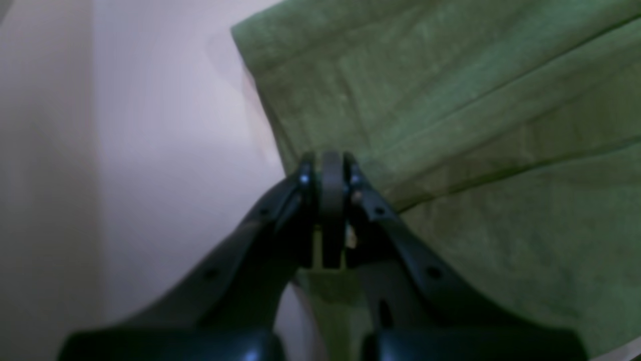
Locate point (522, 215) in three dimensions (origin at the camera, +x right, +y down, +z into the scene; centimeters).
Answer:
(10.7, 1.7, 14.8)

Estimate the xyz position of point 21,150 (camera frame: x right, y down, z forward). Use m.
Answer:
(-0.221, -0.024, 0.193)

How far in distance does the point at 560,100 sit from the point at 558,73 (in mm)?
13

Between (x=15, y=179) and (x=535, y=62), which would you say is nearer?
(x=535, y=62)

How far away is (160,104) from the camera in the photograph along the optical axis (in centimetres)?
16.2

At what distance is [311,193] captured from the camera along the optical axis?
0.333ft

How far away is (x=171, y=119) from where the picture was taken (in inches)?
6.40

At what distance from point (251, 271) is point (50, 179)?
0.219m

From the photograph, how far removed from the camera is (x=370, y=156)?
5.58 inches

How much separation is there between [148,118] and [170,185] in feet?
0.141

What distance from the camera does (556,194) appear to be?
0.474 ft

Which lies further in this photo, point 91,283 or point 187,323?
point 91,283

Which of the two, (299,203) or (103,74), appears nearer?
(299,203)

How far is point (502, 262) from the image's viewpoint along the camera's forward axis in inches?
5.74

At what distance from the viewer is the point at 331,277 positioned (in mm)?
150

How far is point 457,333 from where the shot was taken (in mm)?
39

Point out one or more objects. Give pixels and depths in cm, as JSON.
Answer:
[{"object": "cloth", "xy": [475, 125], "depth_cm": 14.2}]

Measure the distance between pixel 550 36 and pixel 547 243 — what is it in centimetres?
10.6
